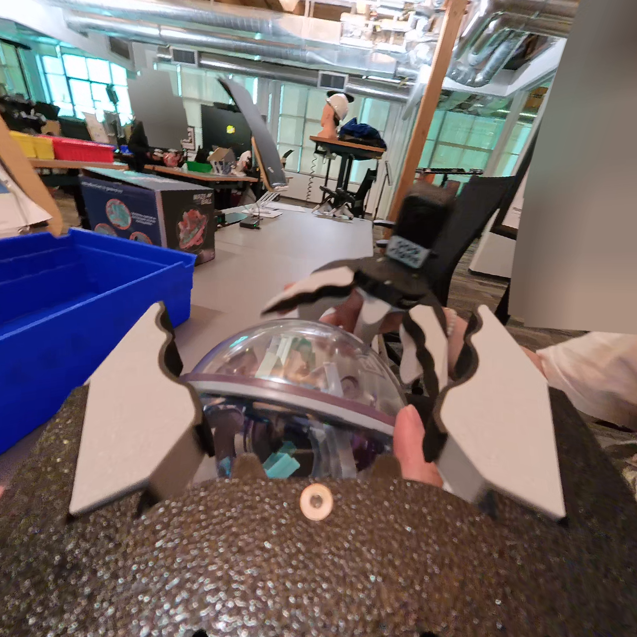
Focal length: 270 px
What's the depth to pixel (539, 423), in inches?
2.7 inches.

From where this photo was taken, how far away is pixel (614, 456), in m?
0.296 meters.

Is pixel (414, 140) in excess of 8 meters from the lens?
No.

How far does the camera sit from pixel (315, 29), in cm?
446.3 centimeters.

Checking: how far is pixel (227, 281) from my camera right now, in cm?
58.3 centimeters.

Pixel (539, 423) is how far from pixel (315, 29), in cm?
654.9 centimeters.

